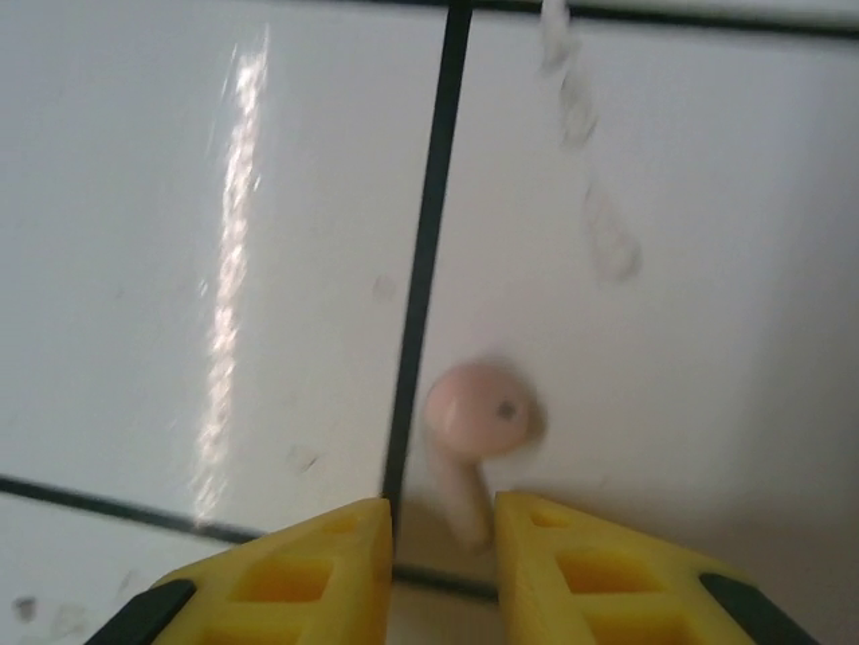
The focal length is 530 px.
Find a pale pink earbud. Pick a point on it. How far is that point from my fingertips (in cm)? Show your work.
Where the fingertips would meet: pixel (440, 524), depth ≈ 9.3 cm
Pale pink earbud: pixel (478, 406), depth ≈ 8.8 cm
Ahead = object depth - fingertip depth = 8.8 - 9.3 = -0.5 cm
Right of the fingertips ≈ 0.6 cm
Down from the fingertips ≈ -2.1 cm
Total distance = √(ahead² + right² + down²) = √((-0.5)² + 0.6² + (-2.1)²) = 2.2 cm
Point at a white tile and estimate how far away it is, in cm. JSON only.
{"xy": [175, 383], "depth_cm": 10.1}
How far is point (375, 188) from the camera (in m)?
0.09
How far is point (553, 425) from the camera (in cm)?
9.0
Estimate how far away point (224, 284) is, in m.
0.10
